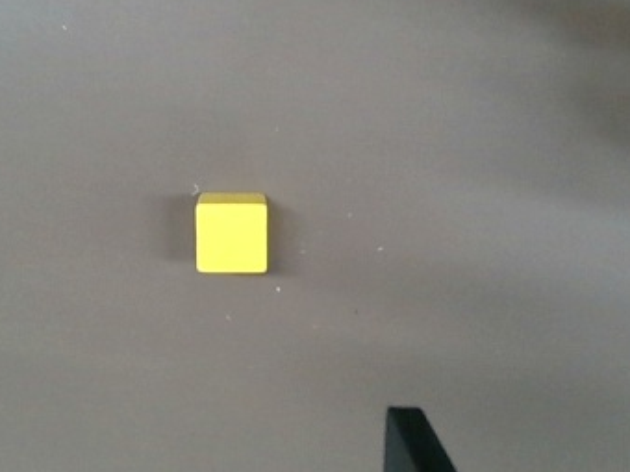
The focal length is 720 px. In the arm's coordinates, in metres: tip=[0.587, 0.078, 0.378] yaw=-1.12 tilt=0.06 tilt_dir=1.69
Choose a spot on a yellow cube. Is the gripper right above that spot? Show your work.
Yellow cube: pixel (230, 217)
Where the gripper would land: (236, 201)
Gap right in the picture ≈ -0.003 m
Gap up in the picture ≈ -0.009 m
Picture right, in the arm's axes = (cos(yaw), sin(yaw)) = (cos(-1.12), sin(-1.12)) = (0.436, -0.900)
Picture up, in the arm's axes = (-sin(yaw), cos(yaw)) = (0.900, 0.436)
Move = gap right * picture right + gap up * picture up = -0.003 * (0.436, -0.900) + (-0.009) * (0.900, 0.436) = (-0.009, -0.001) m
New position = tip + move = (0.587, 0.078) + (-0.009, -0.001) = (0.578, 0.077) m
Length of the move = sqrt((-0.009)^2 + (-0.001)^2) = 0.009 m
Lined up (within 0.02 m)? 0.009 < 0.02, so yes
